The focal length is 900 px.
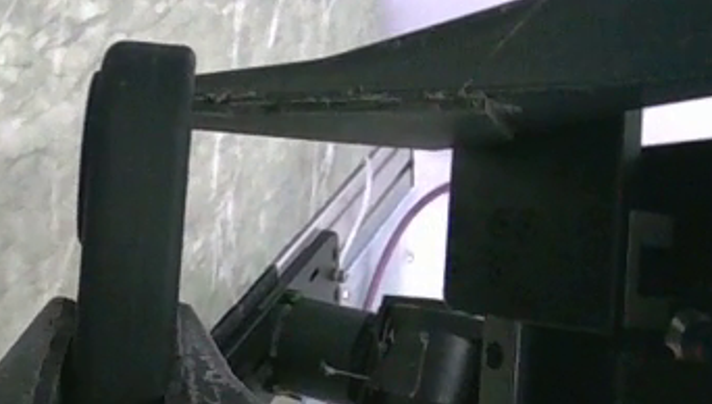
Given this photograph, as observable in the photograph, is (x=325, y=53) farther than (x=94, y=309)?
Yes

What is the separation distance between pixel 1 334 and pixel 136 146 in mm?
278

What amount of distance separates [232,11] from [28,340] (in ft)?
1.317

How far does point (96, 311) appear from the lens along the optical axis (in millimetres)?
101

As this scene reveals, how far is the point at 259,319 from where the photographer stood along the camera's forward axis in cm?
56.0

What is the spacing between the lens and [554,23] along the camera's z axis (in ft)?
0.494

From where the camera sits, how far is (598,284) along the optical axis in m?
0.175

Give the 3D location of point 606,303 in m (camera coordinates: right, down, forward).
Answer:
(0.043, 0.018, 0.174)

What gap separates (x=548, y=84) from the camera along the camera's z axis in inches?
5.91

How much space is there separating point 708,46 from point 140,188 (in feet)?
0.276

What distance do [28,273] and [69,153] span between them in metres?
0.056

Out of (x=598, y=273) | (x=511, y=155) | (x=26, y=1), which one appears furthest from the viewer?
(x=26, y=1)

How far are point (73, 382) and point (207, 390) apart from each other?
0.053 ft

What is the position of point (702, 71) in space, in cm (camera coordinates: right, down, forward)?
(4.7, -1.8, 13.9)

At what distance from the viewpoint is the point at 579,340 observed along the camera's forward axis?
19.2cm

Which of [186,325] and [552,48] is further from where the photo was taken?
[552,48]

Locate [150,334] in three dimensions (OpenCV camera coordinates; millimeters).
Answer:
(-24, 15, 102)

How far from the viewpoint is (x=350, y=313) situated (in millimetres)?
576

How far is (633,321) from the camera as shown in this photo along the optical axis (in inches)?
6.78

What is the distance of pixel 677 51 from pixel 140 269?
0.280 ft

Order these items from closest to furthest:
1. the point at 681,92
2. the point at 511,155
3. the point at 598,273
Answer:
the point at 681,92 < the point at 598,273 < the point at 511,155

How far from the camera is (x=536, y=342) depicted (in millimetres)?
195

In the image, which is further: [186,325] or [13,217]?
[13,217]
